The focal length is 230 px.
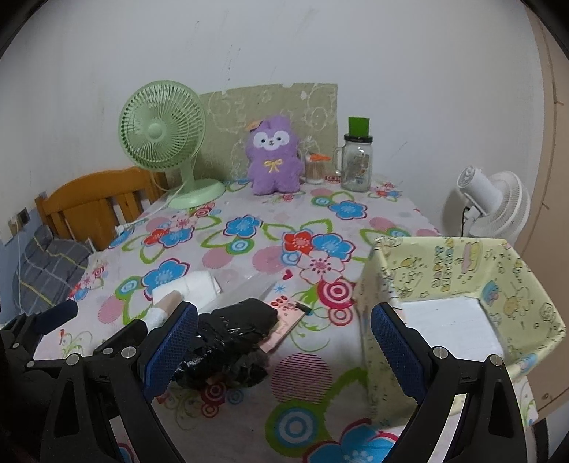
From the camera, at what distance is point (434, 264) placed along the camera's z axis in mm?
200

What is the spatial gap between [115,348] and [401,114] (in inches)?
30.96

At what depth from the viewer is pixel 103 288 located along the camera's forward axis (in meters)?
0.294

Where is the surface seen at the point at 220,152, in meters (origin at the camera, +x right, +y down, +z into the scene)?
(-0.197, -0.245, 0.651)

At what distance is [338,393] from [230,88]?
712mm

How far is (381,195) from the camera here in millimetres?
529

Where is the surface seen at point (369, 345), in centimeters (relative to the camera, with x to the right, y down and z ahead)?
(7.7, 10.2, 17.3)

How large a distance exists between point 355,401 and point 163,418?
18.6cm

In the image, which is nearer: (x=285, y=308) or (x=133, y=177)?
(x=285, y=308)

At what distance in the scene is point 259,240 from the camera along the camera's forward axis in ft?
1.285

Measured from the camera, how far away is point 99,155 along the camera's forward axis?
61.8 centimetres

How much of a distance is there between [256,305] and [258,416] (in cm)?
10.7

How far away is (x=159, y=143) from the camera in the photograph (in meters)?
0.410

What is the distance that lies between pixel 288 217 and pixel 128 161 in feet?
2.089

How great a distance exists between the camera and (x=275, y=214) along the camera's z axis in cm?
47.1

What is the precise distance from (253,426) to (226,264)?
0.240 meters

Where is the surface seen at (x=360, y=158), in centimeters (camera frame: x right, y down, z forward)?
(18.3, -17.8, 50.5)

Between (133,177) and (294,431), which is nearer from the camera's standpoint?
(294,431)

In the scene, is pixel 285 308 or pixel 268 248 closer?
pixel 285 308

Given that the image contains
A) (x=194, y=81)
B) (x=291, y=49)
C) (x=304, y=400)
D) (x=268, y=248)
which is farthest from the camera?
(x=194, y=81)

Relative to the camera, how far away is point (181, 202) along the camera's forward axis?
0.540 meters

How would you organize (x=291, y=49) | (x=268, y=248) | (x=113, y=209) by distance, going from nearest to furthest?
(x=268, y=248), (x=291, y=49), (x=113, y=209)

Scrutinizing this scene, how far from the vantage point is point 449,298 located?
22.2 cm
